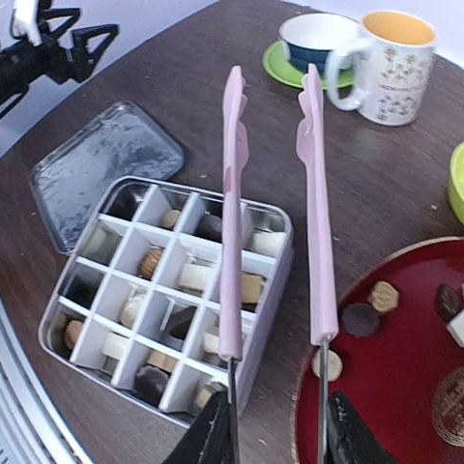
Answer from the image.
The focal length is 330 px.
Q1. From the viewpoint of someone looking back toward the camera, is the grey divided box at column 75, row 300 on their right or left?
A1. right

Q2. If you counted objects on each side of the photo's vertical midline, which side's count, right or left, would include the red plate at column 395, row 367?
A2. right

